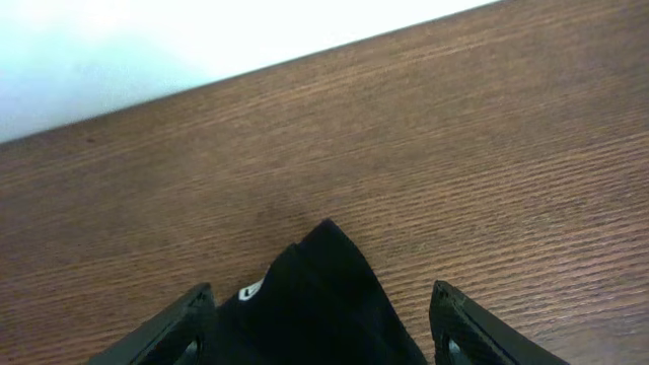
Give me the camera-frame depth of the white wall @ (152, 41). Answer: 15.0 cm
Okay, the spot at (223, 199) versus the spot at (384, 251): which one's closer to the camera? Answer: The spot at (384, 251)
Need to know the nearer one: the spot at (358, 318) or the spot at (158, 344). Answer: The spot at (158, 344)
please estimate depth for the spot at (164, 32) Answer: 14.8 cm
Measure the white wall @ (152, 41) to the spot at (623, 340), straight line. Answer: 21.7 cm
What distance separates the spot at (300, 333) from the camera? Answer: 11.9 cm
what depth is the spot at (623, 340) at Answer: 10.8 cm
